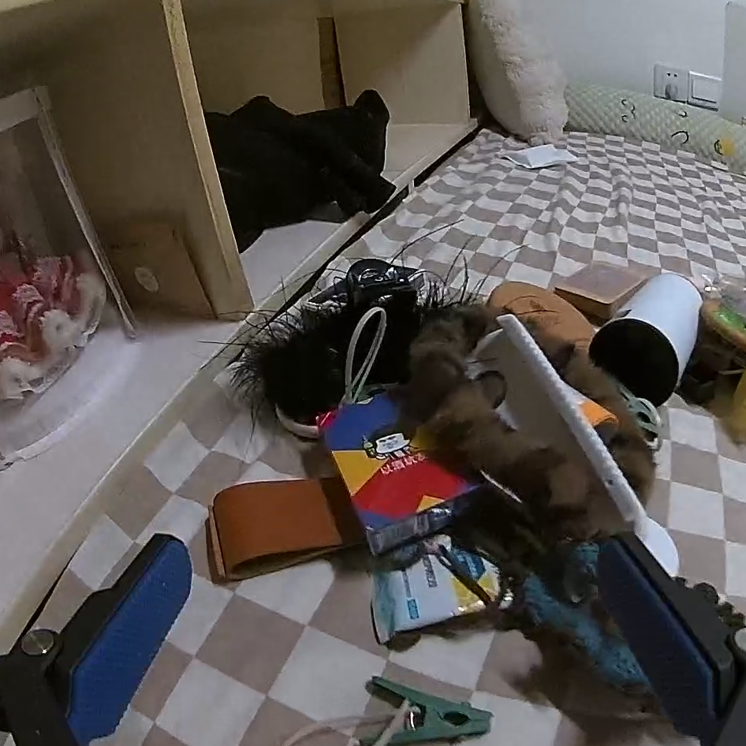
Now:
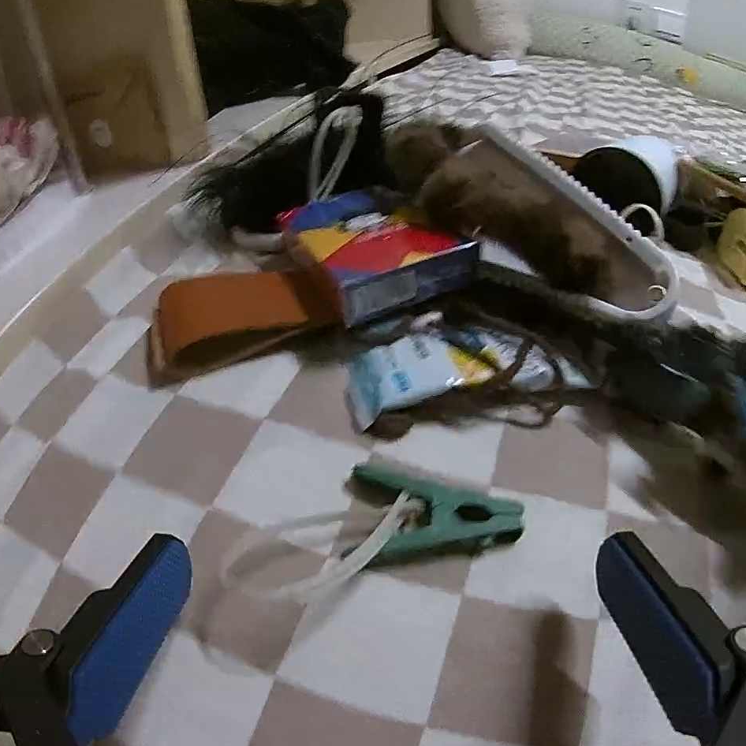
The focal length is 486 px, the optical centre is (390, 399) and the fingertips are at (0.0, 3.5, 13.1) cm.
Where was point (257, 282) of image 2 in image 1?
[299, 492]
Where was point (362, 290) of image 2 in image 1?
[384, 532]
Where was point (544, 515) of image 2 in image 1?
[511, 714]
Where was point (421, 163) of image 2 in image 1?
[436, 390]
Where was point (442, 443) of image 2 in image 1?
[441, 653]
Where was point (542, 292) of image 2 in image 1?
[533, 525]
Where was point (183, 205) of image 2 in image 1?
[229, 378]
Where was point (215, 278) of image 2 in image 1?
[263, 486]
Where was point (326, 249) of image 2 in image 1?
[355, 481]
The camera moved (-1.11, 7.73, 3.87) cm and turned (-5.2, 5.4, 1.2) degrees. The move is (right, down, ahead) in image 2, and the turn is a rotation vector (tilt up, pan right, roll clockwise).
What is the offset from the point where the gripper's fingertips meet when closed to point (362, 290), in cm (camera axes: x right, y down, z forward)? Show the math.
Same point in image 1: (384, 532)
Lens distortion: small
Without the rotation = (384, 532) rotated by (5.2, -5.4, -1.2) degrees = (341, 487)
Disparity in y = 487 - 290 = 197 px
Pixels from centre = 487 - 399 = 88 px
Depth = (focal length · move down - pixels from centre · move ahead) / disparity = (486 · 7.73 - 88 · 3.87) / 197 = (3756.78 - 340.56) / 197 = 3416.22 / 197 = 17.3 cm
Right of the camera = (x - centre x) · depth / focal length = (362 - 390) · 17.3 / 486 = -1.0 cm
Down from the camera = (y - centre y) · depth / focal length = (290 - 399) · 17.3 / 486 = -3.9 cm
From the fingertips = (right, down, depth) - fingertips = (-1.0, -3.9, 17.3) - (0.0, 3.5, 13.1) = (-1.0, -7.4, 4.2) cm
Between the fingers? no
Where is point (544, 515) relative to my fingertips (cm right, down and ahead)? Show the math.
Same point in image 1: (511, 714)
Lens distortion: too large to triangulate
Depth by eye ≈ 14.2 cm
Right of the camera ≈ 4.8 cm
Down from the camera ≈ 3.6 cm
From the fingertips = (right, down, depth) - fingertips = (4.8, 3.6, 14.2) - (0.0, 3.5, 13.1) = (4.8, 0.1, 1.1) cm
Between the fingers? maybe
